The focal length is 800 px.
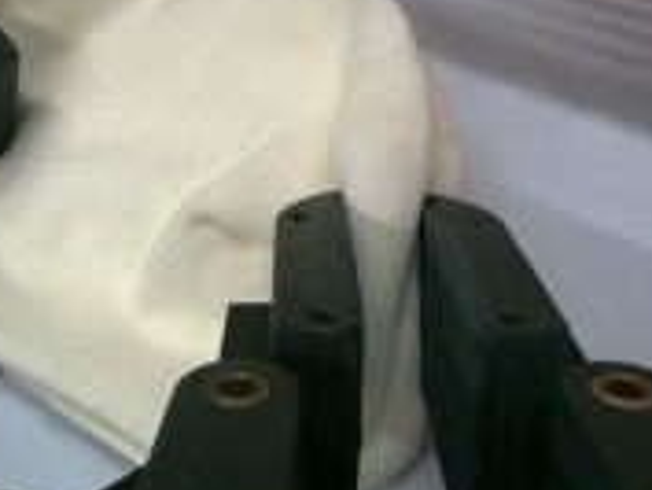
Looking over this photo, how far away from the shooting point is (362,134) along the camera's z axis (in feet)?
0.319

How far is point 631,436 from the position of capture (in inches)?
2.48

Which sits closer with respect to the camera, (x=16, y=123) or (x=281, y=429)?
(x=281, y=429)

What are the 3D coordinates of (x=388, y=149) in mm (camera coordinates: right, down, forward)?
(7, -12, 96)

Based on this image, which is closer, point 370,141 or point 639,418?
point 639,418

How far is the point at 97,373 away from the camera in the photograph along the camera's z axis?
104mm

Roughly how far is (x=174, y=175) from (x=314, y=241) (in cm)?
3.3

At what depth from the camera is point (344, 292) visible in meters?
0.078

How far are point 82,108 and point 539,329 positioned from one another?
8.3 cm

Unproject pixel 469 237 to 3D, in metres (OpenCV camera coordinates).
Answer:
(0.016, -0.001, 0.087)

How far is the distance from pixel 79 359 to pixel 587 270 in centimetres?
7.0

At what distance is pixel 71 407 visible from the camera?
10.6 cm

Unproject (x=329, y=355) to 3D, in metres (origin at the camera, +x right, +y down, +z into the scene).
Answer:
(0.000, 0.010, 0.073)

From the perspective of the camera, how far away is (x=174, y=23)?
12.7cm

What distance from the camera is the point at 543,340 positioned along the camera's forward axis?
2.83 inches

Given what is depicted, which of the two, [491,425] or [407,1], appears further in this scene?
[407,1]

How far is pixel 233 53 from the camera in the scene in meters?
0.119

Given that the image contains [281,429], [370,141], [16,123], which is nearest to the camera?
[281,429]

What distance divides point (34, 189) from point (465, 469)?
2.95 inches

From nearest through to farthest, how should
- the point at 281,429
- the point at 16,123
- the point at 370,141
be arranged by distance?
the point at 281,429 → the point at 370,141 → the point at 16,123

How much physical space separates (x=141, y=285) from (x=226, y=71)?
0.113ft

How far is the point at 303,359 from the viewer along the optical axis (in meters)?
0.073
